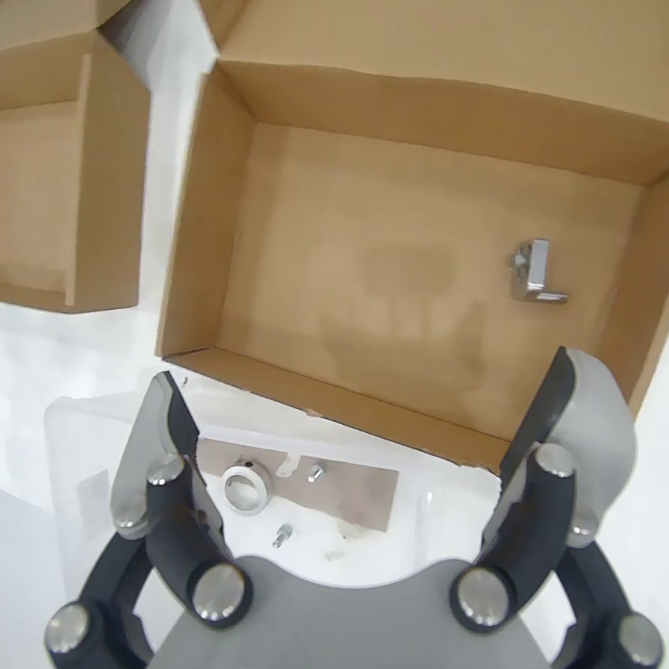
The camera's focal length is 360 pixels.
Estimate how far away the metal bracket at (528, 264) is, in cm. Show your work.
Real span ≈ 4.5 cm
Opposite edges: (521, 243), (543, 303)
Span in pixels = √((543 - 521)² + (303 - 243)²) = 64 px
Distance = focal length · real span / span in pixels = 360 · 4.5 / 64 = 25.3 cm
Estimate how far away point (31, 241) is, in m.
0.38
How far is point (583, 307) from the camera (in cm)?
25.3
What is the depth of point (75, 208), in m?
0.28
